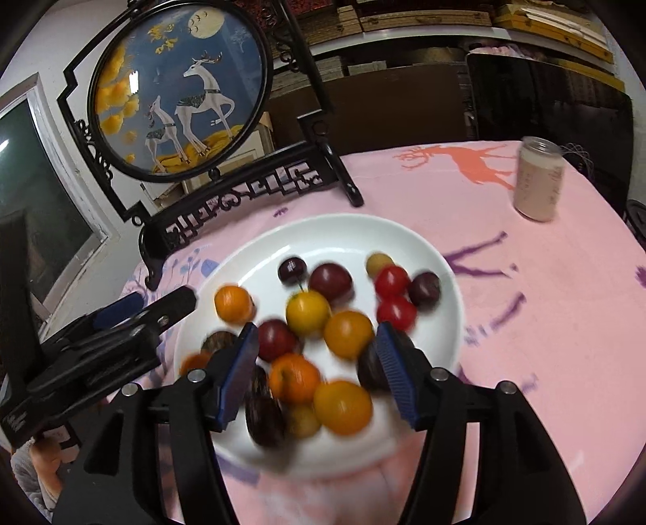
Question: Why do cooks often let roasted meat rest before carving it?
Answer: Resting helps the meat hold on to its juices when it is cut.

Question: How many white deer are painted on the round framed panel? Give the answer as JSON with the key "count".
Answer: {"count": 2}

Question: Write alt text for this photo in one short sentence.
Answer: Black gripper jaws reach over a white plate of small colorful tomatoes on a pink patterned tablecloth.

Question: Camera distance of the yellow-orange fruit at (x=308, y=312) (mm)?
Answer: About 179 mm.

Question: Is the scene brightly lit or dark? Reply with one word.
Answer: Bright

Question: Which is further into the scene, the white plate at (x=343, y=230) or the orange at (x=233, y=304)?
Answer: The white plate.

